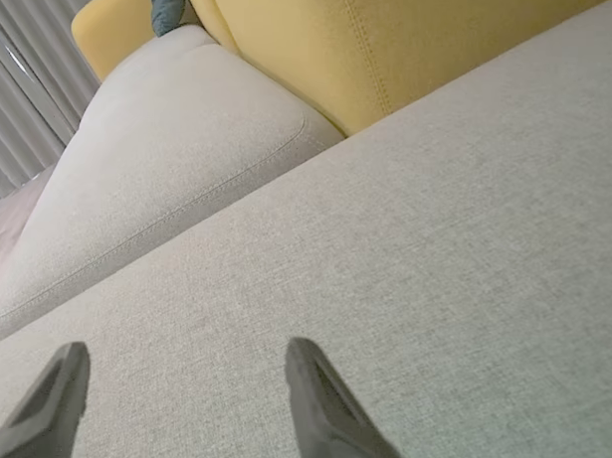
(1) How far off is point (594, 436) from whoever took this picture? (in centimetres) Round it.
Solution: 16cm.
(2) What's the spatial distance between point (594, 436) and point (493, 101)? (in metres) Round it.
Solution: approx 0.25m
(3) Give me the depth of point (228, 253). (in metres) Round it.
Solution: About 0.34m from the camera.
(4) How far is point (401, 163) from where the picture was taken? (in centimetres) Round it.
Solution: Close to 34cm.
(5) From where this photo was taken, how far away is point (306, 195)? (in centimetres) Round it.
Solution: Point (306, 195) sits about 36cm away.
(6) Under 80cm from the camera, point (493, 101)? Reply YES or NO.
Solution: YES
